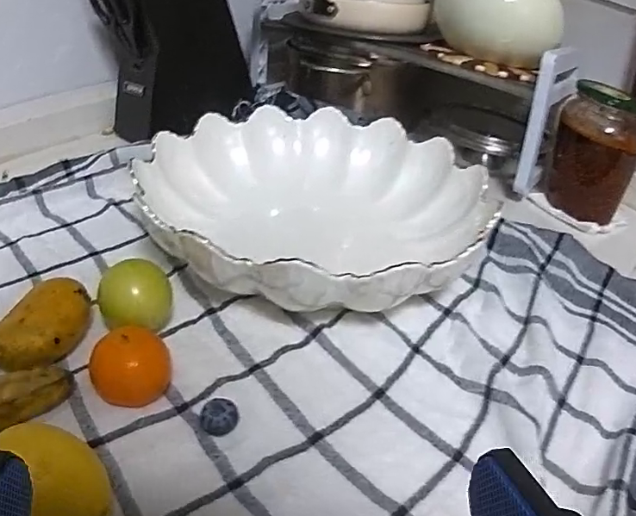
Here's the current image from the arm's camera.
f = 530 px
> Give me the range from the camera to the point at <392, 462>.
It's 26.8 cm away.
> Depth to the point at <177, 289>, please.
I'd estimate 37.3 cm.
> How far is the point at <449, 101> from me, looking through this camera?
That's 69.8 cm.
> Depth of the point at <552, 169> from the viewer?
Looks like 55.5 cm.
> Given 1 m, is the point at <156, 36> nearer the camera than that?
Yes.
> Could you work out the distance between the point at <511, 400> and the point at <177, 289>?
Estimated: 23.9 cm.
